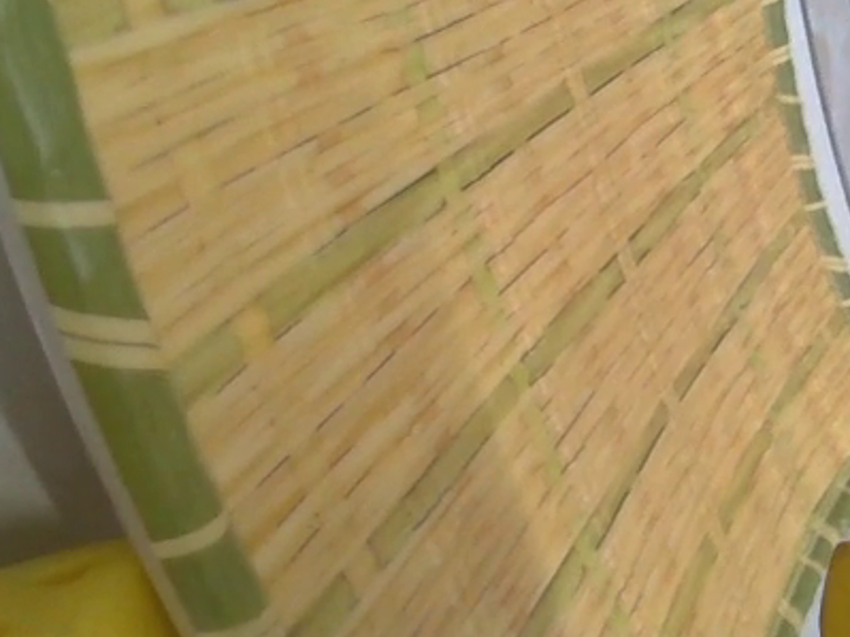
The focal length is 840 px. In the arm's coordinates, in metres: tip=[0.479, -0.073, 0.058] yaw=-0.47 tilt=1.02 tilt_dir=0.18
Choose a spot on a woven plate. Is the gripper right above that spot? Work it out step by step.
Woven plate: at (401, 148)
Spot straight below the gripper: (359, 547)
Error right in the image ≈ 0.007 m
Error up in the image ≈ 0.054 m
Image right, in the arm's axes = (cos(yaw), sin(yaw)) = (cos(-0.47), sin(-0.47)) = (0.892, -0.453)
Image up, in the arm's axes = (-sin(yaw), cos(yaw)) = (0.453, 0.892)
Move = error right × image right + error up × image up = 0.007 × (0.892, -0.453) + 0.054 × (0.453, 0.892) = (0.031, 0.045) m
Target = tip + move = (0.479, -0.073) + (0.031, 0.045) = (0.510, -0.028) m
Length of the move = √(0.031² + 0.045²) = 0.055 m
Lined up (within 0.02 m)? 0.055 ≥ 0.02, so no
